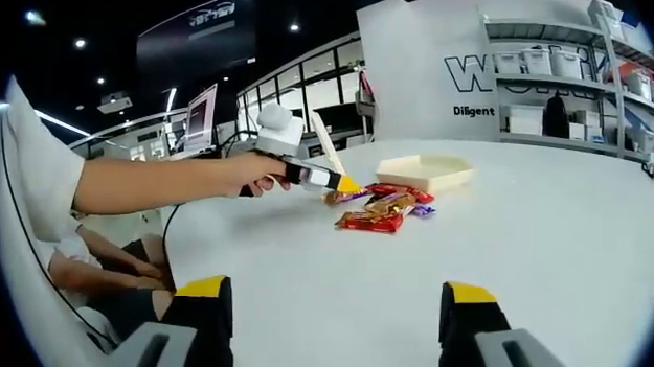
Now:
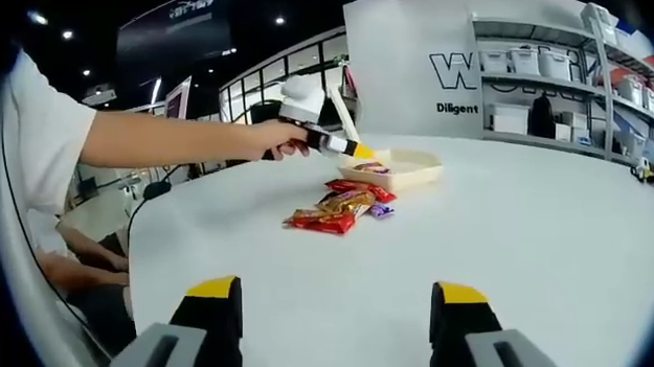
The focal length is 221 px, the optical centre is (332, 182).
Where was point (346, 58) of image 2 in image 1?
[362, 63]
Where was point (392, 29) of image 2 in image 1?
[406, 34]
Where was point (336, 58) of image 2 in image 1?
[351, 63]
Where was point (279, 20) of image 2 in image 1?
[294, 27]
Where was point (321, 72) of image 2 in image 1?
[337, 78]
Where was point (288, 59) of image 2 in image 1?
[303, 65]
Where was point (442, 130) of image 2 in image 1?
[459, 133]
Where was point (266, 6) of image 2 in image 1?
[281, 14]
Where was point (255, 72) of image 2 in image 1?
[271, 79]
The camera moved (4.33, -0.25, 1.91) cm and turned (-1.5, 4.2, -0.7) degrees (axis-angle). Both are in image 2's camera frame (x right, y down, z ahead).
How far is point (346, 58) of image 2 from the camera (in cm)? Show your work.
Same point in image 1: (362, 63)
Lens distortion: too large to triangulate
Depth ~ 323.4 cm
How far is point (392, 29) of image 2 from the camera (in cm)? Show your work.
Same point in image 1: (406, 34)
Lens distortion: too large to triangulate
Depth ~ 225.7 cm
